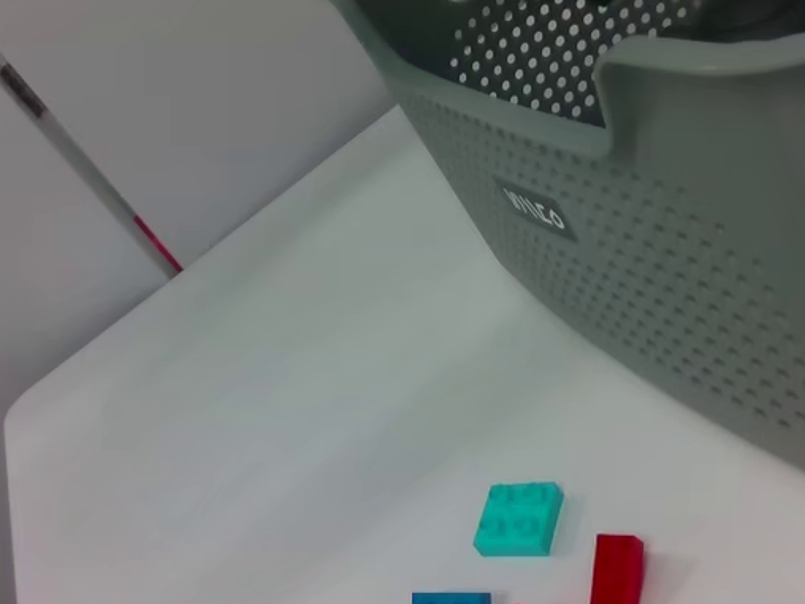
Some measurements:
The teal block @ (522, 512) measures 3.3 centimeters across.
The teal block @ (522, 512) and the grey perforated storage bin @ (701, 251) sit about 15.5 centimeters from each other.
Weighing the grey perforated storage bin against the teal block @ (522, 512) for camera distance, the nearer is the grey perforated storage bin.
